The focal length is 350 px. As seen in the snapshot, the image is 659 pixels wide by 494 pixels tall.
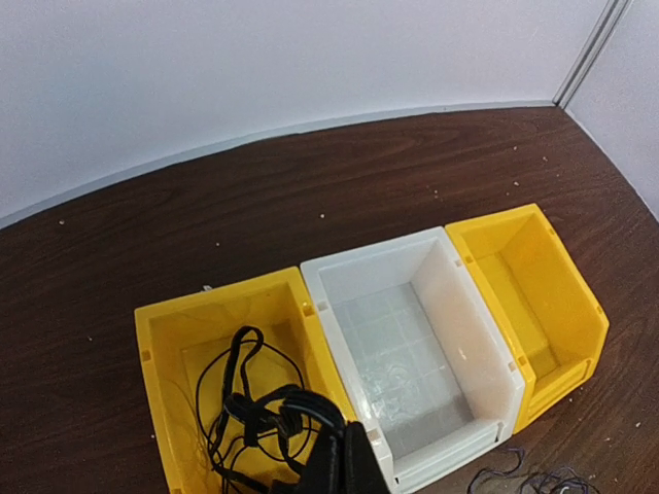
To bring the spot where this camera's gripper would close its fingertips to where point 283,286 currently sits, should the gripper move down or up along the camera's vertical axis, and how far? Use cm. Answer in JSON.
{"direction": "up", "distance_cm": 3.3}

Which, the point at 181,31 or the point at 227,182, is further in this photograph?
the point at 227,182

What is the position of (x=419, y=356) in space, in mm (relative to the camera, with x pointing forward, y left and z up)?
(294, -72, -88)

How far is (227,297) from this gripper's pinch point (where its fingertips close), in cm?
15.1

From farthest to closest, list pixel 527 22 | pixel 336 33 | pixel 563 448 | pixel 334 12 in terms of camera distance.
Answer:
pixel 527 22 → pixel 336 33 → pixel 334 12 → pixel 563 448

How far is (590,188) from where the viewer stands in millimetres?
462

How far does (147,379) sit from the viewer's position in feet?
0.61

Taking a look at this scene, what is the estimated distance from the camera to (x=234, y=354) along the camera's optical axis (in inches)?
10.53

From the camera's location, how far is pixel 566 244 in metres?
0.39

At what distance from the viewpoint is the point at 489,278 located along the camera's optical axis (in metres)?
0.34

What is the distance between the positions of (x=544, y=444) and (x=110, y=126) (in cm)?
57.1

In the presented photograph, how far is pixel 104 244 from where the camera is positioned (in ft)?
1.02

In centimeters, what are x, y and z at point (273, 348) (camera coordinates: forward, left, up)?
(28.1, 5.5, -7.6)

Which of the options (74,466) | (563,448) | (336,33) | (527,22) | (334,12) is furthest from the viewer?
(527,22)

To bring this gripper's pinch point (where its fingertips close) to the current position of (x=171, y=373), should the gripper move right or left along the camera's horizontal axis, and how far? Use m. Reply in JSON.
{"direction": "left", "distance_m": 0.120}

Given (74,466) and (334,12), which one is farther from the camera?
(334,12)

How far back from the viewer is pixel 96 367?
0.819 ft

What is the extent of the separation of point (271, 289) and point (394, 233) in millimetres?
173

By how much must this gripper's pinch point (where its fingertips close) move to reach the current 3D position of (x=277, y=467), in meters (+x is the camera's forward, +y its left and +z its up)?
(0.140, 0.048, -0.111)

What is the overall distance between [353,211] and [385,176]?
0.07 metres

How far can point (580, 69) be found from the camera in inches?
21.40

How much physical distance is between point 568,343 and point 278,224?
0.32 metres

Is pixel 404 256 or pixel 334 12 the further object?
pixel 334 12

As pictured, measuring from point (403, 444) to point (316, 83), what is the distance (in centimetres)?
41.4

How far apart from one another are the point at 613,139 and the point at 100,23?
0.88 metres

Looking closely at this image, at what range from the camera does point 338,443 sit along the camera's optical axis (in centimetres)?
7.9

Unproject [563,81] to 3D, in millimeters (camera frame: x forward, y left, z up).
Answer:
(586, -497, 387)
